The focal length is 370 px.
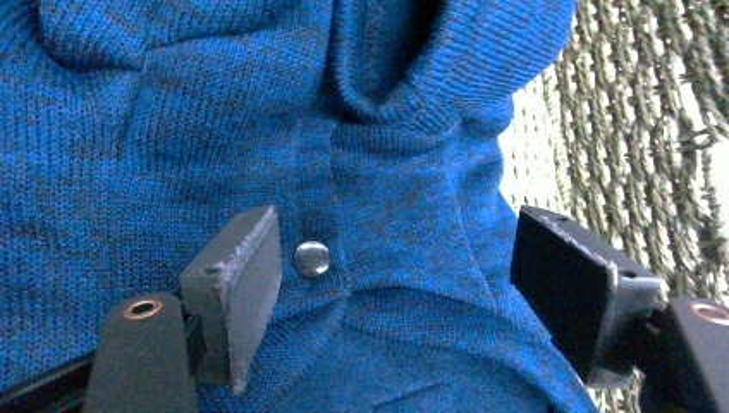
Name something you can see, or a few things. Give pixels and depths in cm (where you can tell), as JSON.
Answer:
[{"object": "knit", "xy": [172, 129]}, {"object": "basket wall", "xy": [635, 129], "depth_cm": 18.0}, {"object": "small metal snap button", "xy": [312, 258], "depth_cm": 13.2}]

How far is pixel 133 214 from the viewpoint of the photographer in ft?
0.374

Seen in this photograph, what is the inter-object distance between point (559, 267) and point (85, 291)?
128 millimetres

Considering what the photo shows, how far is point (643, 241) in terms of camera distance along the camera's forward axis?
17.5cm

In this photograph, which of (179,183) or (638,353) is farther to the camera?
(179,183)

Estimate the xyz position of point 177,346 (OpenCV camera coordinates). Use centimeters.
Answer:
(-2.8, 2.1, 5.5)

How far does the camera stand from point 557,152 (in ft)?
0.706

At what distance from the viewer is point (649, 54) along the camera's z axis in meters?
0.176

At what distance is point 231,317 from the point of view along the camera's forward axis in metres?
0.069

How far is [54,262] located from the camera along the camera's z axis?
10.5 centimetres

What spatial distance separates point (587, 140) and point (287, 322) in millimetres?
183

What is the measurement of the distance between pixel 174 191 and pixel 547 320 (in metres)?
0.113

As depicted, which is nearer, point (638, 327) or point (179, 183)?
point (638, 327)

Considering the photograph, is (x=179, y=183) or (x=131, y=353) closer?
(x=131, y=353)

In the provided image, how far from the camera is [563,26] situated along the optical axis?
0.130 m

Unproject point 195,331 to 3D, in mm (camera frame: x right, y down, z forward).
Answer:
(-29, 22, 65)

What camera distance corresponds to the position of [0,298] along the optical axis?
10.0 centimetres

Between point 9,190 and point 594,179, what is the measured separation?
0.240m
